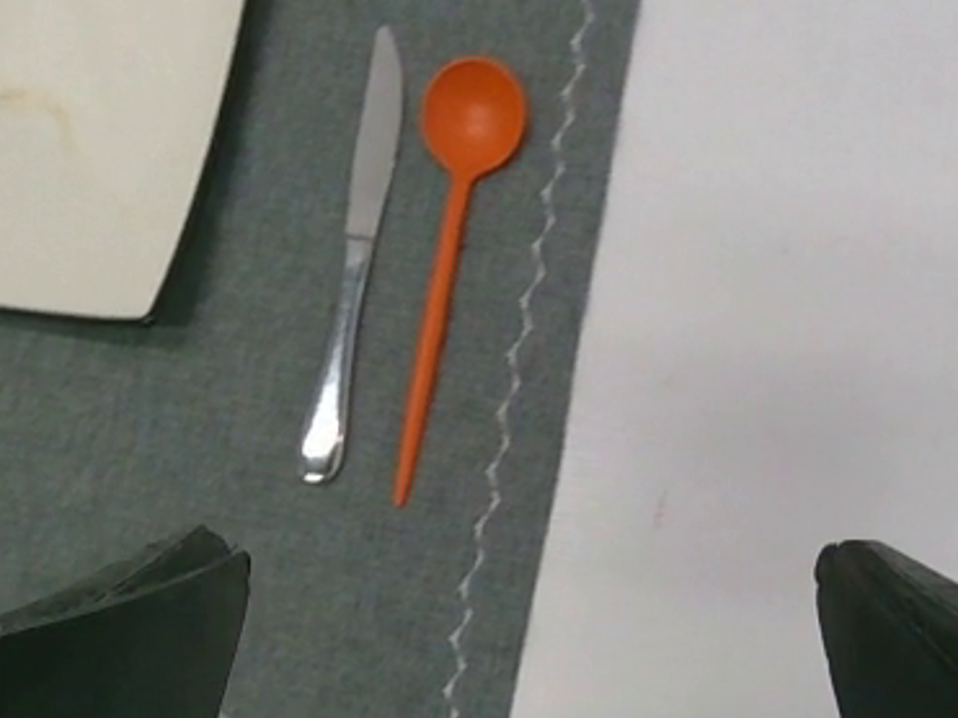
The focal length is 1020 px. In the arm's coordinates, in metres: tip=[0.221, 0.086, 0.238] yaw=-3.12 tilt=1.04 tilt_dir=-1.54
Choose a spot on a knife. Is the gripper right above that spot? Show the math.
Knife: pixel (380, 114)
Where the gripper would land: (536, 583)
Offset right in the picture: about -0.064 m
Offset up in the picture: about 0.184 m
Picture right, in the arm's axes = (cos(yaw), sin(yaw)) = (cos(-3.12), sin(-3.12)) = (-1.000, -0.022)
Picture up, in the arm's axes = (-sin(yaw), cos(yaw)) = (0.022, -1.000)
Move = offset right * picture right + offset up * picture up = -0.064 * (-1.000, -0.022) + 0.184 * (0.022, -1.000) = (0.068, -0.183) m
Goal = tip + move = (0.221, 0.086) + (0.068, -0.183) = (0.289, -0.097) m
Length of the move = sqrt(0.068^2 + (-0.183)^2) = 0.195 m
Lined up (within 0.02 m)? 0.195 >= 0.02, so no
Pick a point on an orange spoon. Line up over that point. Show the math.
Orange spoon: pixel (473, 102)
Where the gripper would land: (536, 583)
Offset right in the picture: about -0.026 m
Offset up in the picture: about 0.186 m
Picture right, in the arm's axes = (cos(yaw), sin(yaw)) = (cos(-3.12), sin(-3.12)) = (-1.000, -0.022)
Picture up, in the arm's axes = (-sin(yaw), cos(yaw)) = (0.022, -1.000)
Move = offset right * picture right + offset up * picture up = -0.026 * (-1.000, -0.022) + 0.186 * (0.022, -1.000) = (0.030, -0.185) m
Goal = tip + move = (0.221, 0.086) + (0.030, -0.185) = (0.251, -0.099) m
Length of the move = sqrt(0.030^2 + (-0.185)^2) = 0.187 m
Lined up before the move (within 0.02 m)? 0.187 >= 0.02, so no
